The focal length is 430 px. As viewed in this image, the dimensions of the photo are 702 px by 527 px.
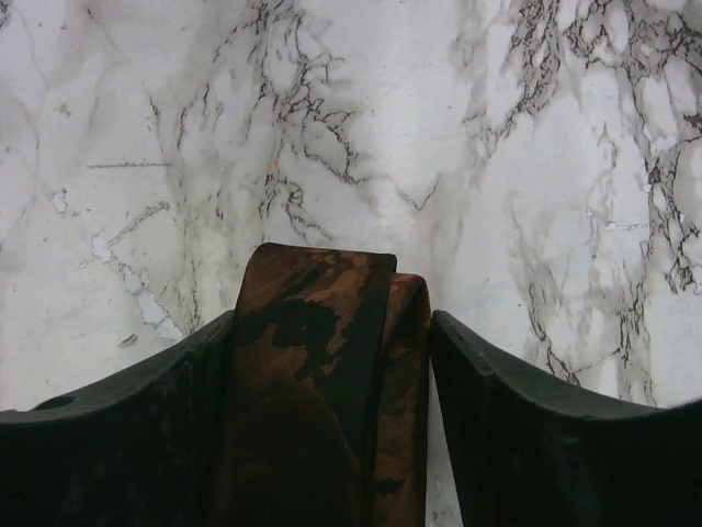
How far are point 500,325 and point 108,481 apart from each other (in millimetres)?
131

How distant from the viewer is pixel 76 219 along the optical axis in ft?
0.520

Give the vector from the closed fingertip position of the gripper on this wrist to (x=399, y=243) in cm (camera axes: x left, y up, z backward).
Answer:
(-2.3, 2.8, -1.3)

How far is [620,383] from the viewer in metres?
0.156

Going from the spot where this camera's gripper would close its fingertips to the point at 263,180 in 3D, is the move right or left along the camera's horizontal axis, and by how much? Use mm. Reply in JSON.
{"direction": "left", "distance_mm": 29}

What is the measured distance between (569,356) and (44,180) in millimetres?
207

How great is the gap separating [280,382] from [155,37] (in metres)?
0.153

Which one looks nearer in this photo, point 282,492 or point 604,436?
point 604,436

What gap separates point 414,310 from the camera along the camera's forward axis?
126 millimetres

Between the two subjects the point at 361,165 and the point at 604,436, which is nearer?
the point at 604,436

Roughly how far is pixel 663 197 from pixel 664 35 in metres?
0.075

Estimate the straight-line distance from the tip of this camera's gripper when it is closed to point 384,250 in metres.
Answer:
0.033

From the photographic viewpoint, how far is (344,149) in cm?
16.8

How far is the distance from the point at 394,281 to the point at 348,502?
2.19 inches

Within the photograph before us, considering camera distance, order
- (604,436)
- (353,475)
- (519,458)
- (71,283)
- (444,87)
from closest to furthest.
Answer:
(604,436) → (519,458) → (353,475) → (71,283) → (444,87)

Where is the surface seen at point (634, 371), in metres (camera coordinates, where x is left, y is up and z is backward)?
(-0.104, -0.039, -0.157)

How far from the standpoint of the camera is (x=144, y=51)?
17.3 cm

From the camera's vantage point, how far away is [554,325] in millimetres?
159

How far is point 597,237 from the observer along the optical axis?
0.166m

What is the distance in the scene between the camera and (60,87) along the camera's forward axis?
0.168 m

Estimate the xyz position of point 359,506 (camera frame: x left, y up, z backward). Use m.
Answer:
(-0.001, -0.056, -0.100)

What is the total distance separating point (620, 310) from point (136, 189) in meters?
0.189

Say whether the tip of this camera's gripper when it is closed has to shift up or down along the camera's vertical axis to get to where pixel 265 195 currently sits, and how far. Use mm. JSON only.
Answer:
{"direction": "up", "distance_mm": 46}

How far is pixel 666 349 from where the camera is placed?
0.159 m

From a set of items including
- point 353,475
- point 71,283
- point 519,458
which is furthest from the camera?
point 71,283

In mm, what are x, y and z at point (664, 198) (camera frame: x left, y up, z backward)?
(-124, 27, -171)

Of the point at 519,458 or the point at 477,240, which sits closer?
the point at 519,458
